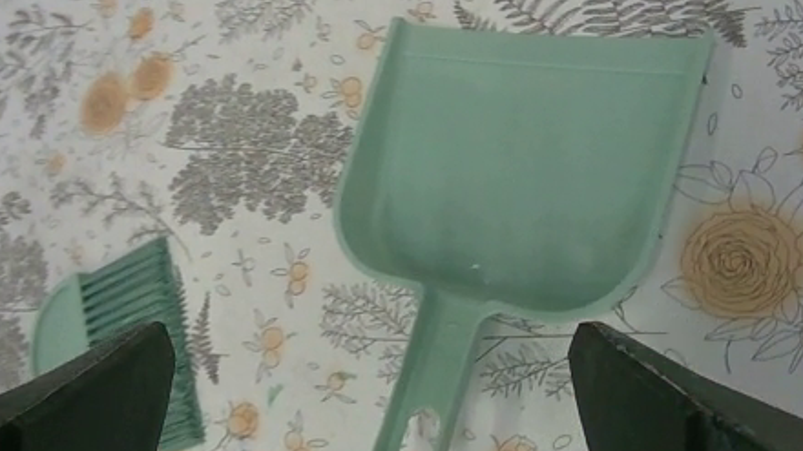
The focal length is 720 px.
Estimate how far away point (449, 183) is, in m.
0.327
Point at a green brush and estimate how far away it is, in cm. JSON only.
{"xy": [134, 291], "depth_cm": 40.6}
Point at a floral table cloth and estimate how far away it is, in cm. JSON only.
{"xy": [93, 53], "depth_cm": 45.6}
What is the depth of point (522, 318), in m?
0.276
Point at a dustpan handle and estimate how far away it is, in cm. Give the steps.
Position in the image: (437, 362)
Opposite edges: (396, 385), (458, 405)
Apparent size = sqrt((458 - 396)**2 + (405 - 385)**2) = 65 px
Actual size ~ 2.6 cm
Distance from the camera = focal length * actual size / apparent size = 720 * 2.6 / 65 = 28.8 cm
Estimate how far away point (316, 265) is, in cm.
35.4
